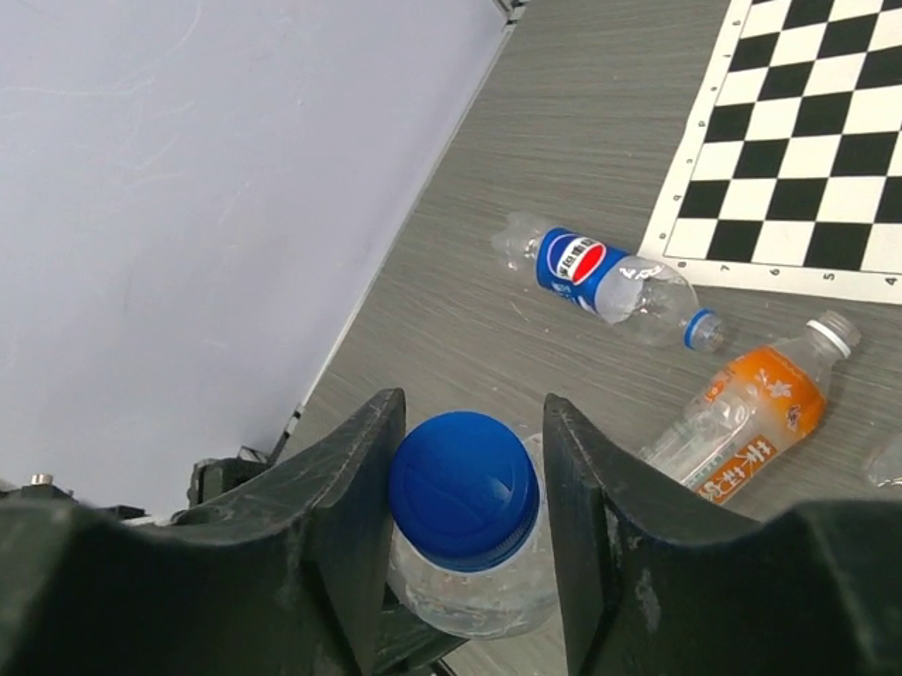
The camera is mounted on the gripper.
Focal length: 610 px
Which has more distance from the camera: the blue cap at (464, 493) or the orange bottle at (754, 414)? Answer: the orange bottle
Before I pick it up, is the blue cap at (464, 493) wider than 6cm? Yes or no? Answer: no
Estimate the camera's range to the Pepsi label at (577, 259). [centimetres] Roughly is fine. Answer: approximately 49cm
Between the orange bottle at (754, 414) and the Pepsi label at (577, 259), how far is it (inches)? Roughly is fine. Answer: approximately 7in
